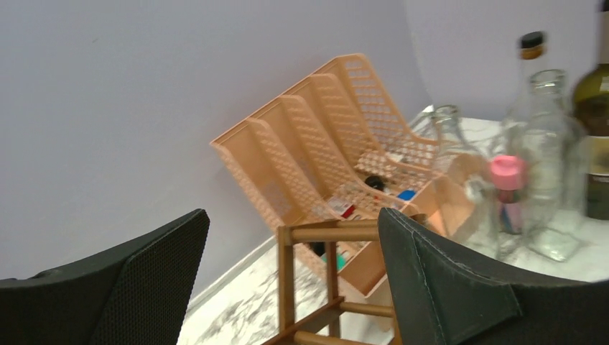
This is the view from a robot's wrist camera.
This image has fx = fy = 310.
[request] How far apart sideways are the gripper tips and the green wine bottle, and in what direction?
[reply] 336 millimetres right
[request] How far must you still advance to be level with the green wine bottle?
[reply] 217 millimetres
